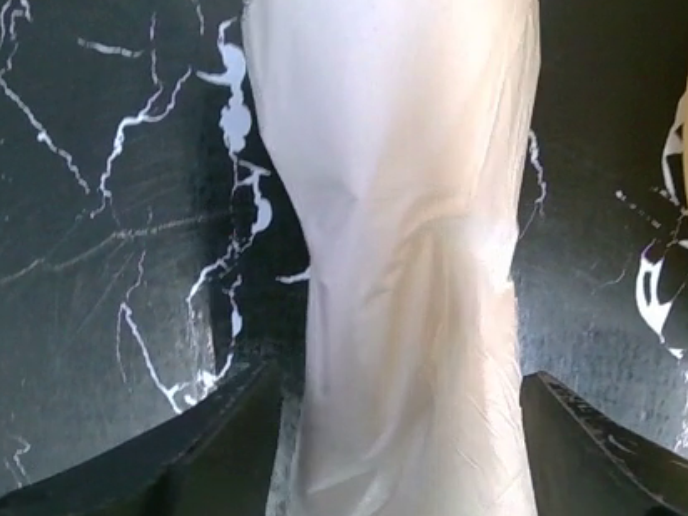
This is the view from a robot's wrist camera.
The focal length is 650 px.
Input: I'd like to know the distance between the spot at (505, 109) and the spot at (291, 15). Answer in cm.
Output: The estimated distance from the spot at (291, 15) to the spot at (505, 109) is 4.6 cm.
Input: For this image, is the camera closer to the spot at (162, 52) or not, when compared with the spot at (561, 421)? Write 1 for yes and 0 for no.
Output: 0
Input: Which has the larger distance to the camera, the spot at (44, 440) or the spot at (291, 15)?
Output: When the spot at (44, 440) and the spot at (291, 15) are compared by camera distance, the farther is the spot at (44, 440).
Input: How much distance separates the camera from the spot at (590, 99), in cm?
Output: By my estimate, the spot at (590, 99) is 19.4 cm from the camera.
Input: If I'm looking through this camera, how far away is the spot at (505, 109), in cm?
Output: The spot at (505, 109) appears at a camera distance of 13.4 cm.
